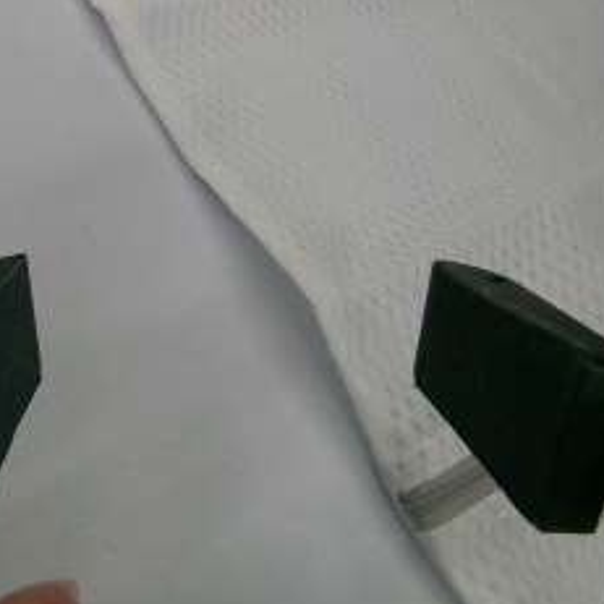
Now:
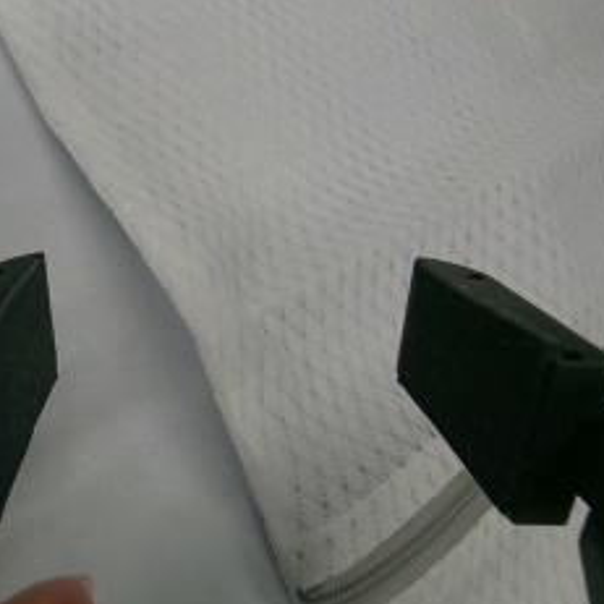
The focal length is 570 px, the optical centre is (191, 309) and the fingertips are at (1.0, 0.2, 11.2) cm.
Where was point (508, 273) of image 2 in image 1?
[553, 272]
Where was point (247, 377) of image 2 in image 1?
[352, 337]
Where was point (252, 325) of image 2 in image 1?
[353, 302]
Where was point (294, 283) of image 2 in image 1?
[380, 275]
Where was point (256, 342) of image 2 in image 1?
[357, 313]
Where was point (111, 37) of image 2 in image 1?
[229, 108]
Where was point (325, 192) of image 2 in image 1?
[398, 214]
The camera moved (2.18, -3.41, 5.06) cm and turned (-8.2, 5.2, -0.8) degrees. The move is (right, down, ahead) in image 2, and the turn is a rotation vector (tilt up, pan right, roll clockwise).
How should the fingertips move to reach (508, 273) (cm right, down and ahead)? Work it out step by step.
Match in image 1: (553, 272)
Lens distortion: small
Without the rotation = (553, 272) rotated by (8.2, -5.2, 0.8) degrees = (491, 197)
Disparity in y = 197 - 273 = -76 px
Pixels from centre = 197 - 309 = -112 px
Depth = (focal length · move down - pixels from centre · move ahead) / disparity = (570 · (-3.41) - (-112) · 5.06) / (-76) = (-1943.7 - (-566.72)) / (-76) = -1376.98 / (-76) = 18.1 cm
Right of the camera = (x - centre x) · depth / focal length = (508 - 191) · 18.1 / 570 = 10.1 cm
Down from the camera = (y - centre y) · depth / focal length = (273 - 309) · 18.1 / 570 = -1.1 cm
From the fingertips = (right, down, depth) - fingertips = (10.1, -1.1, 18.1) - (1.0, 0.2, 11.2) = (9.1, -1.3, 6.9) cm
Would closing now pinch that exact spot? no
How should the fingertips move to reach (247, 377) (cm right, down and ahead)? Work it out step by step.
Match in image 1: (352, 337)
Lens distortion: small
Without the rotation = (352, 337) rotated by (8.2, -5.2, 0.8) degrees = (298, 257)
Disparity in y = 257 - 377 = -120 px
Pixels from centre = 257 - 309 = -52 px
Depth = (focal length · move down - pixels from centre · move ahead) / disparity = (570 · (-3.41) - (-52) · 5.06) / (-120) = (-1943.7 - (-263.12)) / (-120) = -1680.58 / (-120) = 14.0 cm
Right of the camera = (x - centre x) · depth / focal length = (247 - 191) · 14.0 / 570 = 1.4 cm
Down from the camera = (y - centre y) · depth / focal length = (377 - 309) · 14.0 / 570 = 1.7 cm
From the fingertips = (right, down, depth) - fingertips = (1.4, 1.7, 14.0) - (1.0, 0.2, 11.2) = (0.4, 1.5, 2.8) cm
Would closing now pinch that exact spot? no
